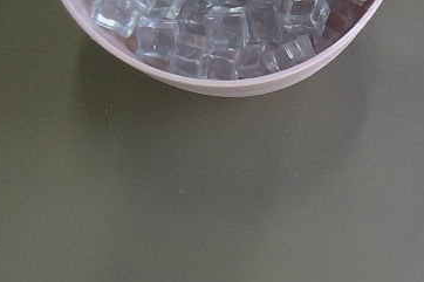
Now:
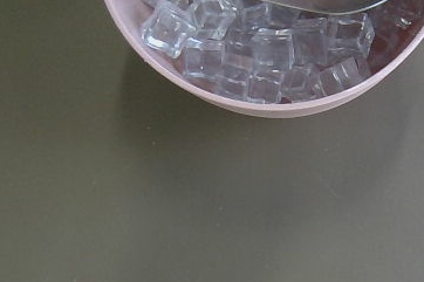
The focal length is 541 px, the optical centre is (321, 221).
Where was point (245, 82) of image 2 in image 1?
[199, 61]
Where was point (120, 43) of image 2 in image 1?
[75, 25]
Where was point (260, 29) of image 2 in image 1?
[214, 7]
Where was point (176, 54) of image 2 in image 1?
[128, 33]
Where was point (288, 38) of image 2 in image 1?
[241, 15]
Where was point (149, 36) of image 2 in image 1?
[99, 15]
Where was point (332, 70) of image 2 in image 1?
[286, 47]
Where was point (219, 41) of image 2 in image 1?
[173, 20]
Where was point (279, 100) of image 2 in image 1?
[235, 78]
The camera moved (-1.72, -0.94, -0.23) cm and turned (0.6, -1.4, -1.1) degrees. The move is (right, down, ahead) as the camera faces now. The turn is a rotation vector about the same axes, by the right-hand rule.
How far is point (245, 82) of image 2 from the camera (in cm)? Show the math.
In image 1: (199, 61)
Lens distortion: small
With the camera's turn undone = (199, 61) rotated by (-0.6, 1.4, 1.1) degrees = (216, 66)
Parallax in x = 216 − 245 = -29 px
Pixels from centre = 216 − 321 = -105 px
Depth = (focal length × move right − pixels from centre × move ahead) / parallax = (541 × (-1.72) − (-105) × (-0.23)) / (-29) = (-930.52 − 24.15) / (-29) = -954.67 / (-29) = 32.9 cm
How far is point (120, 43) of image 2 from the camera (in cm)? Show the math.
In image 1: (75, 25)
Lens distortion: small
With the camera's turn undone = (75, 25) rotated by (-0.6, 1.4, 1.1) degrees = (95, 29)
Parallax in x = 95 − 120 = -25 px
Pixels from centre = 95 − 321 = -226 px
Depth = (focal length × move right − pixels from centre × move ahead) / parallax = (541 × (-1.72) − (-226) × (-0.23)) / (-25) = (-930.52 − 51.98) / (-25) = -982.5 / (-25) = 39.3 cm
